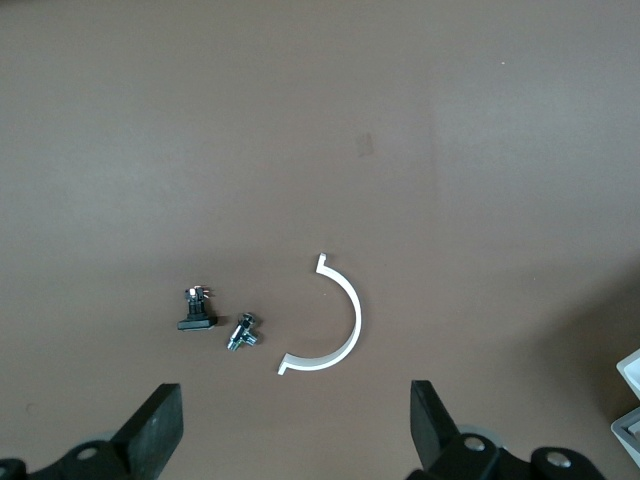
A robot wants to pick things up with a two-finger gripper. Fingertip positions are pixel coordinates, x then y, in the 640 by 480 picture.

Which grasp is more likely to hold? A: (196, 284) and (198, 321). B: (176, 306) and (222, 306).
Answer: B

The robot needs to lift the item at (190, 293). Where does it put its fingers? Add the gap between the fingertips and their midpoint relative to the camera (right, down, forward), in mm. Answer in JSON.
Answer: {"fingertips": [[180, 287], [217, 330]], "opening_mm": 87, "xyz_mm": [-189, 99, 591]}

